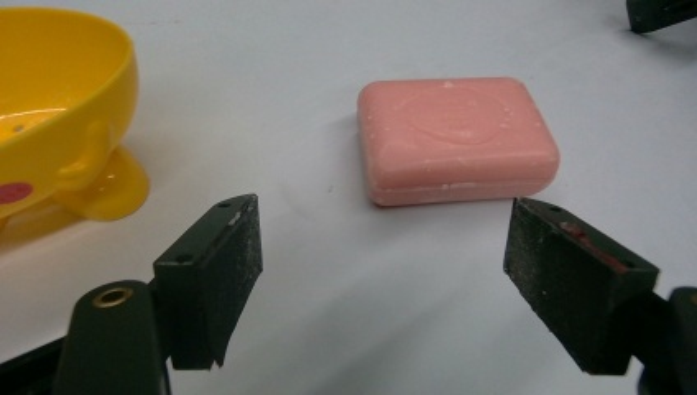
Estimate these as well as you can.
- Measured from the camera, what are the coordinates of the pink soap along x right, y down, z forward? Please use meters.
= (0.042, -0.024, 0.139)
